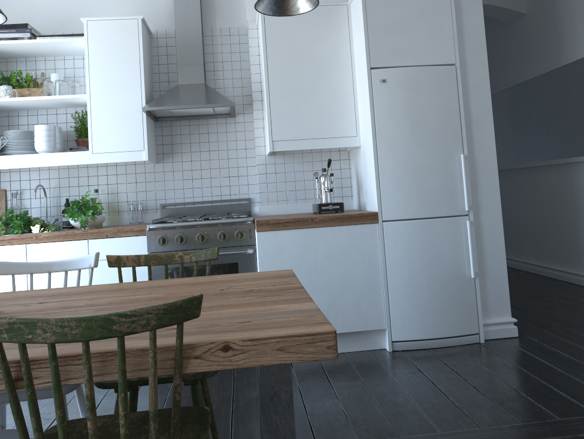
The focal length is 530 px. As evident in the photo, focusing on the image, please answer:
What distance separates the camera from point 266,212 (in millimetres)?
4018

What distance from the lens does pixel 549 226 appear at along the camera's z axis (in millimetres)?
5461

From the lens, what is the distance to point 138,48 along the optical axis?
3.65 meters

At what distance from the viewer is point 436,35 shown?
3.39m

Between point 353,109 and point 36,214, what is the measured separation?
98.4 inches

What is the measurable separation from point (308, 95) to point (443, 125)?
0.94 m

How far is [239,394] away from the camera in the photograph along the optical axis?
2886 mm

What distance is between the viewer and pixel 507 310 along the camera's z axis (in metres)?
3.58

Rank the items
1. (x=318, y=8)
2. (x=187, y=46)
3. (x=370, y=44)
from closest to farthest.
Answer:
(x=370, y=44) → (x=318, y=8) → (x=187, y=46)

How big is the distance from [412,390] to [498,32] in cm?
478

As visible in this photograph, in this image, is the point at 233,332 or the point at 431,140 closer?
the point at 233,332

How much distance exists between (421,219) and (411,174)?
30cm

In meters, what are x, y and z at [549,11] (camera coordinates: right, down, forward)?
(2.53, -2.03, 5.01)

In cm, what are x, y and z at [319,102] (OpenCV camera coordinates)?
(19, -82, 365)

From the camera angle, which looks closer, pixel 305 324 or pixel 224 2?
pixel 305 324

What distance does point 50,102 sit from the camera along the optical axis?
12.3ft

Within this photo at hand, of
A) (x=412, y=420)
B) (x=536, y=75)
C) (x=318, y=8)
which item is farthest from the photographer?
(x=536, y=75)

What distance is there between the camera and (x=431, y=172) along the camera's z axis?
3.39 meters

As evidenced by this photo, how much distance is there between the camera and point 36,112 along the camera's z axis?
13.0 feet

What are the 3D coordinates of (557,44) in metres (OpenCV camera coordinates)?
(2.56, -1.68, 4.95)

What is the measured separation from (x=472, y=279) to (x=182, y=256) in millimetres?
2039

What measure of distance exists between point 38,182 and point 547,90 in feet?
15.5

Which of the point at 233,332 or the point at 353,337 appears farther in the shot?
the point at 353,337
